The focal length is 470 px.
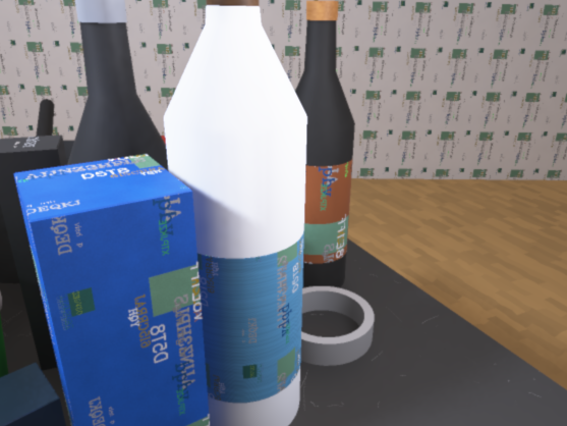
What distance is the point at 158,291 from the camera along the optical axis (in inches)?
10.23

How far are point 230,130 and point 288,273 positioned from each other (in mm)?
104

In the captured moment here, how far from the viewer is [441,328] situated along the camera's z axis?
47.5 cm

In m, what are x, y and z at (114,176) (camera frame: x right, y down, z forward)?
(-0.094, -0.020, 0.267)

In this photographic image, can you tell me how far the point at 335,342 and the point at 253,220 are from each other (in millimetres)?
187

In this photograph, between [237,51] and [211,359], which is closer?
[237,51]

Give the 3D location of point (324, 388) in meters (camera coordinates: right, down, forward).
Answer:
(0.034, 0.148, 0.401)

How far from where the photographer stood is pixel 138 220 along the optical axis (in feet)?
0.786

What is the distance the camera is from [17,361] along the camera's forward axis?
1.419 feet

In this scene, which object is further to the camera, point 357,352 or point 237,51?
point 357,352

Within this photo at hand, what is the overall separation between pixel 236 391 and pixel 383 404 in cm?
13.0

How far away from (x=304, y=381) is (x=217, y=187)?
0.218 m

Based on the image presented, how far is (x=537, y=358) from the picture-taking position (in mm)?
1610

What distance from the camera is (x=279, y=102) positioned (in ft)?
0.883

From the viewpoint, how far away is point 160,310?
0.265m

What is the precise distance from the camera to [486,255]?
7.489ft

